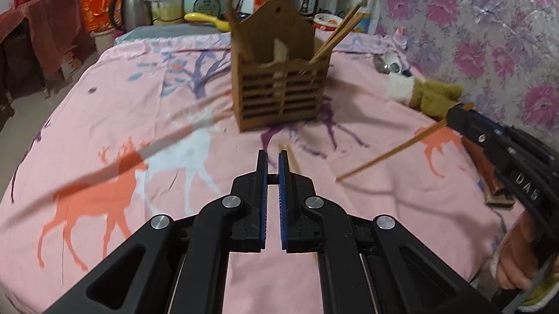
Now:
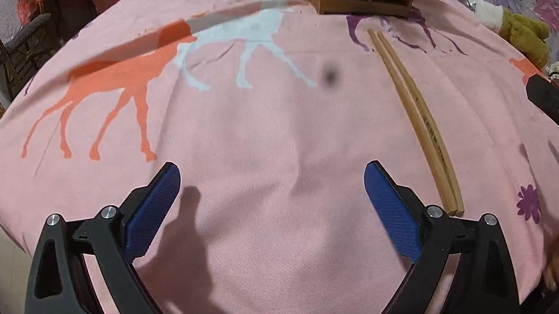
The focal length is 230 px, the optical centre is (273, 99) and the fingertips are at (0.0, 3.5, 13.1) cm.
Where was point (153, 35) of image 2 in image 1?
[114, 164]
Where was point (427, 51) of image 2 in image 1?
[327, 156]
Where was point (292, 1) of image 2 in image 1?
[217, 117]
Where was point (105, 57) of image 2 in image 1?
[81, 182]
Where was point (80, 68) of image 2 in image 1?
[62, 190]
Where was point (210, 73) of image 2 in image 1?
[166, 203]
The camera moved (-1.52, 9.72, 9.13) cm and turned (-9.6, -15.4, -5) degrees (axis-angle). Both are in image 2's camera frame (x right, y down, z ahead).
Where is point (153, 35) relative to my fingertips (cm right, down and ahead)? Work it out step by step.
In image 1: (114, 164)
Lens distortion: too large to triangulate
Depth by eye ≈ 22.4 cm
Right of the camera ≈ -13.4 cm
Down from the camera ≈ -7.2 cm
Offset = (right, down, depth) - fingertips = (-13.4, -7.2, 22.4) - (0.0, 3.5, 13.1) = (-13.4, -10.7, 9.3) cm
Between the fingers? no
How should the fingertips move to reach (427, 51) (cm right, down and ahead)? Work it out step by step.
In image 1: (327, 156)
Lens distortion: too large to triangulate
Depth by eye ≈ 21.8 cm
Right of the camera ≈ 17.9 cm
Down from the camera ≈ -5.6 cm
Offset = (right, down, depth) - fingertips = (17.9, -5.6, 21.8) - (0.0, 3.5, 13.1) = (17.9, -9.1, 8.7) cm
Between the fingers? no
